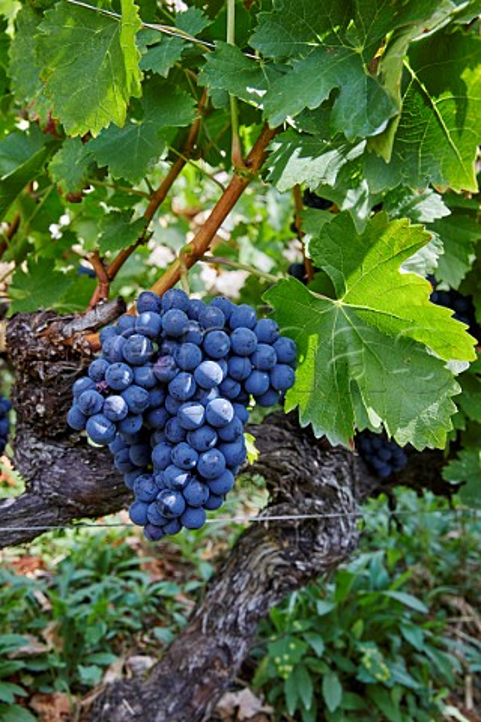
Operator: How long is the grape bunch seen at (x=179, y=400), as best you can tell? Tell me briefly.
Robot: My estimate is 0.133 metres.
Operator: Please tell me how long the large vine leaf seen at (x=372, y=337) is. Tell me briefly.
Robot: Probably 0.141 metres.
